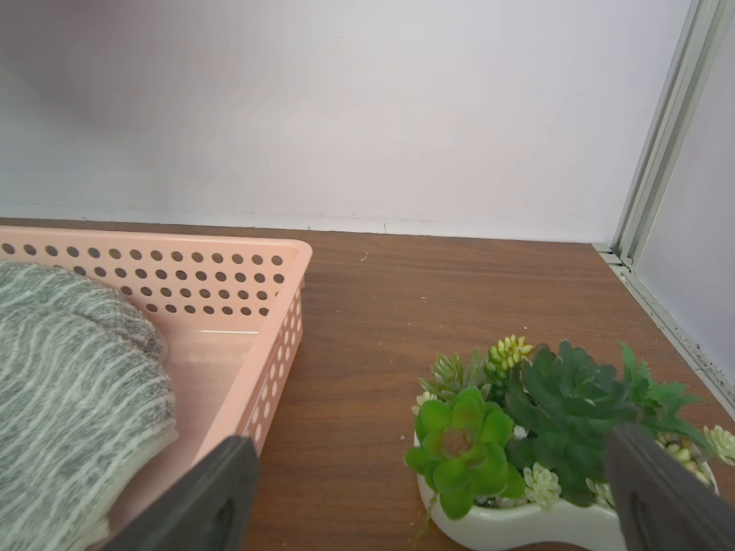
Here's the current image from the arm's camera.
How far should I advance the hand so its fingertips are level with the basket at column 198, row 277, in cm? Estimated 18.0cm.
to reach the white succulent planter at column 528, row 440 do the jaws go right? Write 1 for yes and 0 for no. 1
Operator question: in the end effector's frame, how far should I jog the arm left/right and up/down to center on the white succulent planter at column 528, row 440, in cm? You'd move 5.8cm right and 7.5cm down.
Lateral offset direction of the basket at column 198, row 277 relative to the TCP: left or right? Easy: left.
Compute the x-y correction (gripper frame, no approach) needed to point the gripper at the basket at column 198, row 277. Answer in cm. It's 16.9cm left and 6.2cm down.
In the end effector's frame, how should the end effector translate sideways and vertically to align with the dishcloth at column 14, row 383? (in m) The gripper should go 0.247m left and 0.084m down.
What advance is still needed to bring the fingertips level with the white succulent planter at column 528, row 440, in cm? Roughly 5.9cm ahead of the tips.
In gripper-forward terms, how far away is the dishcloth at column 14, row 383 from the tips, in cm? About 10.0cm along the axis.
